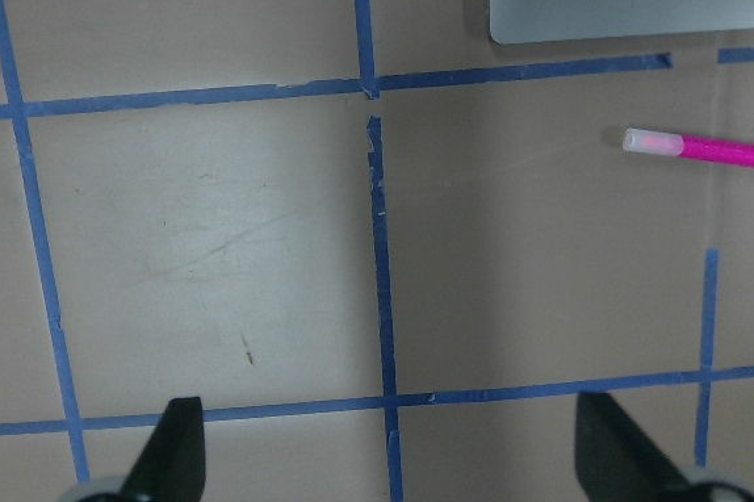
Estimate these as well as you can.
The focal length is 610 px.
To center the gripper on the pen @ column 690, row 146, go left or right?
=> My answer: right.
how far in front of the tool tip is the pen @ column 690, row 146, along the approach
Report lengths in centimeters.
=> 26.6cm or so.
